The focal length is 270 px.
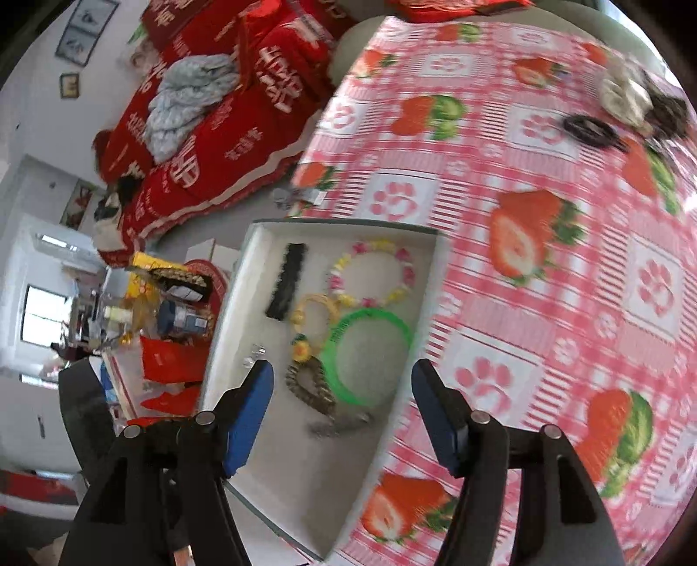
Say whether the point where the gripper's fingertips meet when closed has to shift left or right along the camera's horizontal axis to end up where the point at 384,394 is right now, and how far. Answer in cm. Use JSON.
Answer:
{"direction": "right", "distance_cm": 3.2}

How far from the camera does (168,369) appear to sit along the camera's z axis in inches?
19.18

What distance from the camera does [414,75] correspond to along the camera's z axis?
0.260 metres

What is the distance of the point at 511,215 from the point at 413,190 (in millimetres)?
92

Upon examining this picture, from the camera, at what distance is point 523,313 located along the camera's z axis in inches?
6.21

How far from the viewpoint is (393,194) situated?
237 millimetres

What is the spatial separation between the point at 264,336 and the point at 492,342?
217 mm

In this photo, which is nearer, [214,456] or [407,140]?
[214,456]

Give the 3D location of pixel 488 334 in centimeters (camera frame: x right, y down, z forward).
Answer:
(10.5, 2.6, 16.9)

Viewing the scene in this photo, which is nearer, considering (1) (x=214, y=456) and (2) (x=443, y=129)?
(1) (x=214, y=456)

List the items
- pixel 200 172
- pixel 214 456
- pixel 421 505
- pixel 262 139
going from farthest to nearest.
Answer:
pixel 200 172 → pixel 262 139 → pixel 421 505 → pixel 214 456

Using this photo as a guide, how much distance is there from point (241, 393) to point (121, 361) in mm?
860

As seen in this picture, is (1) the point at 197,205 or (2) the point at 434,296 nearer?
(2) the point at 434,296

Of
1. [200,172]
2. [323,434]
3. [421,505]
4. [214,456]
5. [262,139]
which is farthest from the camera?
[200,172]

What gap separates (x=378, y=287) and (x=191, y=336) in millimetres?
606

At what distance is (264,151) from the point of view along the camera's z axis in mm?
955

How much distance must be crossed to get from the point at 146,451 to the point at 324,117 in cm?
37.6

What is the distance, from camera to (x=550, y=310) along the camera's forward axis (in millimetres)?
147

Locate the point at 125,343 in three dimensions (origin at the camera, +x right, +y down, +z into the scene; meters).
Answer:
(-0.708, 0.152, 0.661)

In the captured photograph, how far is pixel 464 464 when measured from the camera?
6.1 cm

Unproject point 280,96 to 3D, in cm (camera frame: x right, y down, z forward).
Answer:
(-20.4, -67.3, 69.6)

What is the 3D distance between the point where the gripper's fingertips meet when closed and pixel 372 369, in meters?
0.081

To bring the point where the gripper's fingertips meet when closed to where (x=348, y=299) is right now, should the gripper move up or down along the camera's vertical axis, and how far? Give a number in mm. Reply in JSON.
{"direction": "up", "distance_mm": 34}

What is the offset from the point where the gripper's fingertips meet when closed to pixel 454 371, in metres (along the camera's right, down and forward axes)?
(0.080, 0.017, 0.047)

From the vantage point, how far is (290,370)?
23.0 cm

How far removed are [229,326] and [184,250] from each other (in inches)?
66.44

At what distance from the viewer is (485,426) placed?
2.64 inches
